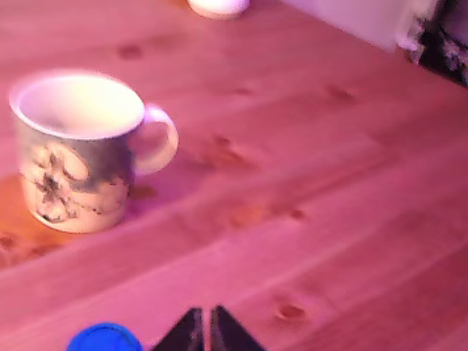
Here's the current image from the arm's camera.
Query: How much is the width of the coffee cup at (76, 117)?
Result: ~11.2cm.
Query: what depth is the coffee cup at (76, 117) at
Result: ~42.9cm.
